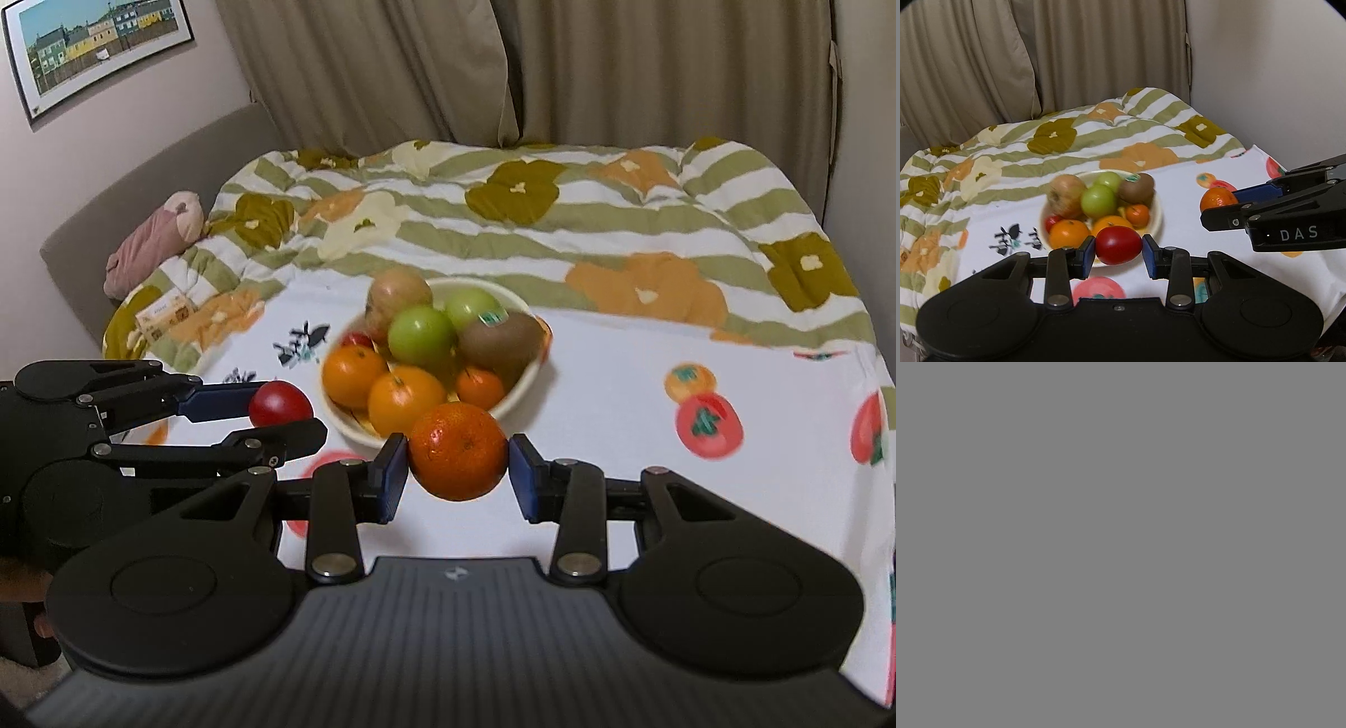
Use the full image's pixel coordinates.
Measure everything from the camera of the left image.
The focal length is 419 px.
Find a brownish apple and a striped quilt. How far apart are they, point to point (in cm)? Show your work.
Brownish apple: pixel (399, 291), depth: about 36.7 cm
Striped quilt: pixel (561, 224), depth: about 83.7 cm
Offset across the image: about 34.3 cm
Depth offset = 83.7 - 36.7 = 47.0 cm
Distance = sqrt(offset across the image^2 + depth offset^2) = sqrt(34.3^2 + 47.0^2) = 58.2 cm
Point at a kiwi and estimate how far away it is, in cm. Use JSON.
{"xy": [499, 340], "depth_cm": 31.0}
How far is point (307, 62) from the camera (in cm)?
129.2
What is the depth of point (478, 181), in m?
1.109
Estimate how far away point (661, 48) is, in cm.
87.9
